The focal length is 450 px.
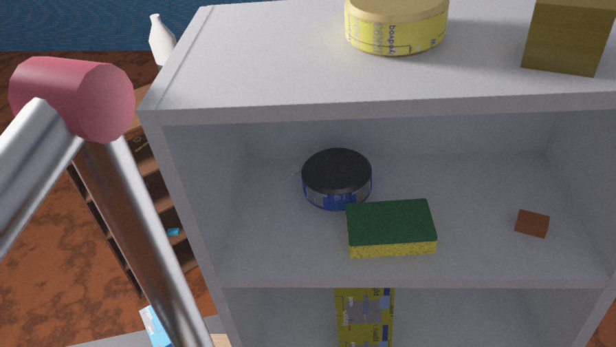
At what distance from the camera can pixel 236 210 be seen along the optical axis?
556mm

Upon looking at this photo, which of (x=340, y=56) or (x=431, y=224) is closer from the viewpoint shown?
(x=340, y=56)

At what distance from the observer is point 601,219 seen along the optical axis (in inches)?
17.78

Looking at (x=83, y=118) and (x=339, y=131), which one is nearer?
(x=83, y=118)

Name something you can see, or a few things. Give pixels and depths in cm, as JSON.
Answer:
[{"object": "can", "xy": [336, 178], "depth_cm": 53.1}, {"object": "block", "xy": [532, 224], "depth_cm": 47.8}, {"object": "sponge", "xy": [390, 228], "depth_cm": 47.7}]

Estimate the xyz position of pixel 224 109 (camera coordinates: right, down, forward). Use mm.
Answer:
(-62, -48, 337)

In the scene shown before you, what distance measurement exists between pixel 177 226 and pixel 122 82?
5.648ft

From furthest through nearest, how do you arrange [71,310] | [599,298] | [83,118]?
[71,310] → [599,298] → [83,118]

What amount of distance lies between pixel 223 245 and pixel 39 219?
2367 mm

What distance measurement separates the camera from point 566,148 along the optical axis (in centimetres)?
52.4

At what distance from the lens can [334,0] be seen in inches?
18.54

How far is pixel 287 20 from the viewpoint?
44.2 centimetres

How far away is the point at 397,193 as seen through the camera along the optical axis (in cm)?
55.2

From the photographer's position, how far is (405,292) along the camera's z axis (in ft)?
2.275

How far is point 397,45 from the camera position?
1.170 ft

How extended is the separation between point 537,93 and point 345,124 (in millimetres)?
290

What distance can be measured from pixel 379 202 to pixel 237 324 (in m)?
0.229

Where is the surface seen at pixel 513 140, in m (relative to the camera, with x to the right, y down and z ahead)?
(0.262, -0.042, 0.579)
